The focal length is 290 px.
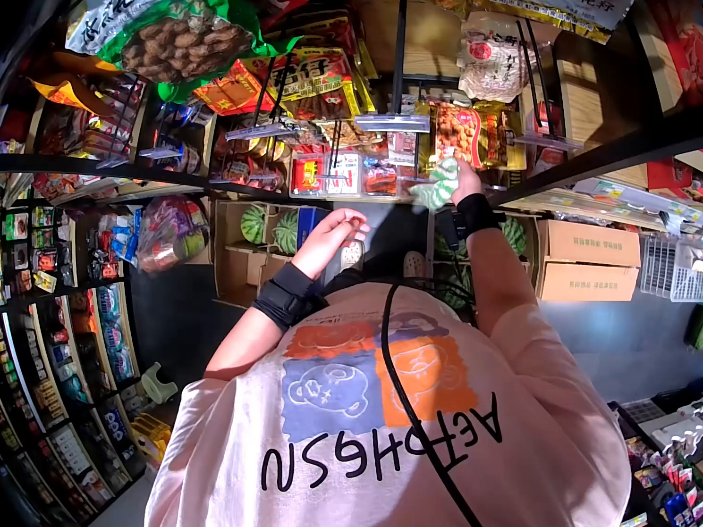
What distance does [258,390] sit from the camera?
228 mm

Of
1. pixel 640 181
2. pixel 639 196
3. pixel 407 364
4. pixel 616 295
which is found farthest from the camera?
pixel 616 295

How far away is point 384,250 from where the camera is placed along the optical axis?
4.620 ft

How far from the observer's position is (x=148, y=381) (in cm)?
159.2

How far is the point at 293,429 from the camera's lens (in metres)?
0.192

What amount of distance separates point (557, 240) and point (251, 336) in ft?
3.603

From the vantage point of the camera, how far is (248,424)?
200mm

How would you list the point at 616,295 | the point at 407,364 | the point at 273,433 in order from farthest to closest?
the point at 616,295, the point at 407,364, the point at 273,433

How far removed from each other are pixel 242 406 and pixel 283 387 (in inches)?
1.70

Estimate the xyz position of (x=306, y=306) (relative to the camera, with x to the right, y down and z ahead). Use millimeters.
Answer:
(-68, 64, 432)

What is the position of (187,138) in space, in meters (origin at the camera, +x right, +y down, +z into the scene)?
(-0.511, -0.378, 0.725)

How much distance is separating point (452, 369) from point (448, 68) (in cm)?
71.4

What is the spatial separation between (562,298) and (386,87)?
1.115 m

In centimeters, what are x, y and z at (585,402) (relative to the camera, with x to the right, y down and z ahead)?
(17.5, 10.8, 15.0)

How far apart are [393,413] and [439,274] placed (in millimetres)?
1213

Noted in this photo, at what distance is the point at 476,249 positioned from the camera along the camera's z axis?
0.438 m

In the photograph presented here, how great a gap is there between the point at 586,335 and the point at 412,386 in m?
1.706

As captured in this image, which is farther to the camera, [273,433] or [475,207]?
[475,207]

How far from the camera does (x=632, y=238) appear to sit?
0.859m

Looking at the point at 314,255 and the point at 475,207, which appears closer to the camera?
the point at 314,255

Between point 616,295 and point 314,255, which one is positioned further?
point 616,295

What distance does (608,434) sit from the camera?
0.391 ft

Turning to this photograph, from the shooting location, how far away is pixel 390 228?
1.378 meters
